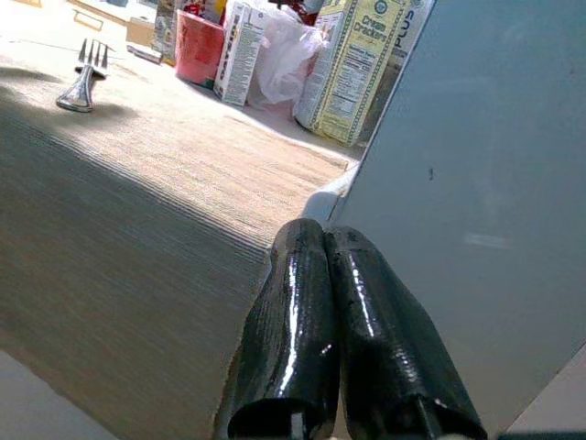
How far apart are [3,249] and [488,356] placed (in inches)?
10.35

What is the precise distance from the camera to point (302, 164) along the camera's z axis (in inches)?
12.06

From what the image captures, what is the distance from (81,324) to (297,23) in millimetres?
417

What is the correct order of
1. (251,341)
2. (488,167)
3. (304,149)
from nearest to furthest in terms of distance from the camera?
(251,341) < (488,167) < (304,149)

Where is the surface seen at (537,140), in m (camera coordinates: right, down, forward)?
(0.075, -0.023, 0.113)

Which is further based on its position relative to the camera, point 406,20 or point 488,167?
point 406,20

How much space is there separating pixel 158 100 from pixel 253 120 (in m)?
0.12

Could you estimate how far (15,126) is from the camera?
0.632 feet

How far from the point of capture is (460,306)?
13.3cm

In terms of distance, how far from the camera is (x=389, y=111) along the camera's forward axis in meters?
0.13

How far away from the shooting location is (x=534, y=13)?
0.11 m

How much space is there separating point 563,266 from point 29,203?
0.25m

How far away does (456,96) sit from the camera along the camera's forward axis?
0.12 m

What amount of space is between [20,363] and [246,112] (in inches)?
13.32

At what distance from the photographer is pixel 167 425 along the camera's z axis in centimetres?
21.4

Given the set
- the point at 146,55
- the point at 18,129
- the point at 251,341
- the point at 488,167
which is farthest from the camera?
the point at 146,55

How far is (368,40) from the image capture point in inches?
17.65

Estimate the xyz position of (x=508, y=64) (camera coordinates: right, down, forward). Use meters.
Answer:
(0.065, -0.046, 0.111)

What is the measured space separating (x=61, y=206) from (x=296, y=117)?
371mm

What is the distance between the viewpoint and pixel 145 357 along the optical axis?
0.20m

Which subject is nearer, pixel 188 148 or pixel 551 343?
pixel 551 343

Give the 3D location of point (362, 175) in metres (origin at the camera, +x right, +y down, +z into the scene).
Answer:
(0.026, -0.015, 0.136)

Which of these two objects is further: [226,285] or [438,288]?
[226,285]
